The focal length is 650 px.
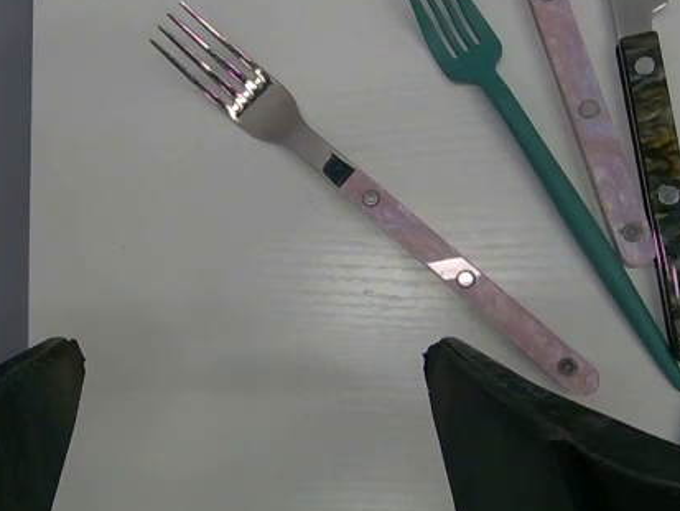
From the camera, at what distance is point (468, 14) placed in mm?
252

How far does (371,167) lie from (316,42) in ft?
0.19

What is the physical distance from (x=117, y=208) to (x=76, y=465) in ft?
0.38

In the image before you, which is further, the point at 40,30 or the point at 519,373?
the point at 40,30

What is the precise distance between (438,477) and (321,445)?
0.05 meters

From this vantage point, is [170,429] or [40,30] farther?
[40,30]

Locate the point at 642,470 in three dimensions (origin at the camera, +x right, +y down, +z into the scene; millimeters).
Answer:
(33, 24, 74)

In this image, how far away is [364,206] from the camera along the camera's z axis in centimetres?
25.1

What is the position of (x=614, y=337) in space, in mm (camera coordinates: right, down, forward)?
(96, 29, 235)

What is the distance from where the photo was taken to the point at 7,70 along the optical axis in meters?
0.30

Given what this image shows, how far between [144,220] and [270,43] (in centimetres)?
9.3

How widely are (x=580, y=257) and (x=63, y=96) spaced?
23.3cm

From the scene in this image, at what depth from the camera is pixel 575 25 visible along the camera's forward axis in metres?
0.24

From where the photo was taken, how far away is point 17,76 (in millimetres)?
298

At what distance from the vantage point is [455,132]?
25.3 centimetres

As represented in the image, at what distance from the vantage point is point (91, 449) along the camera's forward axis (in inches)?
10.71

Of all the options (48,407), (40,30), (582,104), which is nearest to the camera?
(48,407)

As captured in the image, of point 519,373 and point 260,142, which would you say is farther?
point 260,142

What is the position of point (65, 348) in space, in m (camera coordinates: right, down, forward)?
(-0.061, 0.020, 0.136)

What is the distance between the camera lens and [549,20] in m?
0.24

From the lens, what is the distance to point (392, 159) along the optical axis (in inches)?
10.11

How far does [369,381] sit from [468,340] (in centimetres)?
4.0

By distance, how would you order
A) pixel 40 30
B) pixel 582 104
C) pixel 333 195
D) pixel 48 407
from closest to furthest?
pixel 48 407, pixel 582 104, pixel 333 195, pixel 40 30
